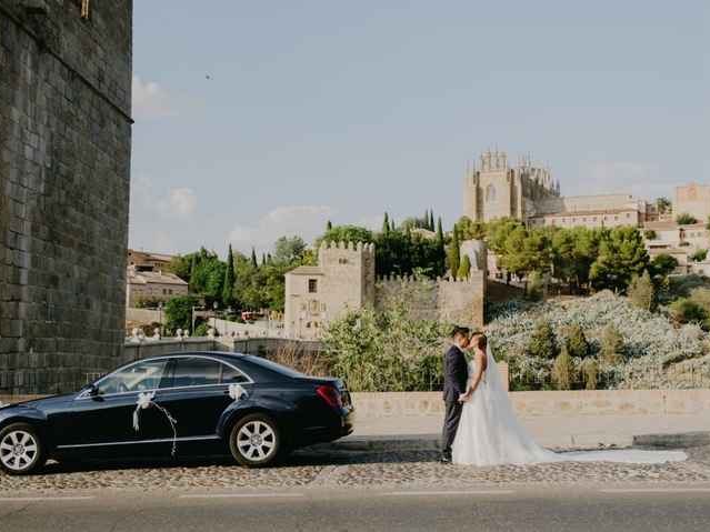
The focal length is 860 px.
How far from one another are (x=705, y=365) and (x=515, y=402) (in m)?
36.5

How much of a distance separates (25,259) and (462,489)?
32.6 feet

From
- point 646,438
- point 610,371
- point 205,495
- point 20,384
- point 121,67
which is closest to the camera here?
point 205,495

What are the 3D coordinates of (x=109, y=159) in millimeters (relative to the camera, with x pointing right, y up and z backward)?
(-5476, 2378, -19104)

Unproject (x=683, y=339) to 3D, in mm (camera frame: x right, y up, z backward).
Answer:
(21159, -4721, -55812)

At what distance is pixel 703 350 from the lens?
53349 mm

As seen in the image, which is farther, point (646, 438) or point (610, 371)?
point (610, 371)

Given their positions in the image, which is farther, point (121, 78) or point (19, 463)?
point (121, 78)

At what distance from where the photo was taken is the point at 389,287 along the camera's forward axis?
74.0 m

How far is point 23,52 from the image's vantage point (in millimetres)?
14716

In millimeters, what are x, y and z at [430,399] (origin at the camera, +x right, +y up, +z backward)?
(1251, -2208, -14284)

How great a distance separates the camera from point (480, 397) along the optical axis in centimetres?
941

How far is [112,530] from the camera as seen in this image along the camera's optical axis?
6.22 meters

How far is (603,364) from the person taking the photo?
4817cm

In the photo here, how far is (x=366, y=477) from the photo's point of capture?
848 cm

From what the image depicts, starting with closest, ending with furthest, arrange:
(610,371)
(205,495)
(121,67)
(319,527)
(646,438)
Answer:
(319,527) → (205,495) → (646,438) → (121,67) → (610,371)

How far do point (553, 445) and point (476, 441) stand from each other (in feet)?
6.82

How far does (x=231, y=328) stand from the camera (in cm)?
7943

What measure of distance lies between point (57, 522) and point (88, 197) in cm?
1228

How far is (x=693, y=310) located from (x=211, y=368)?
65759 mm

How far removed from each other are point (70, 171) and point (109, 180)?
2.32m

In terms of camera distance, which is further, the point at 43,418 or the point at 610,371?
the point at 610,371

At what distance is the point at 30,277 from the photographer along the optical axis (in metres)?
15.0
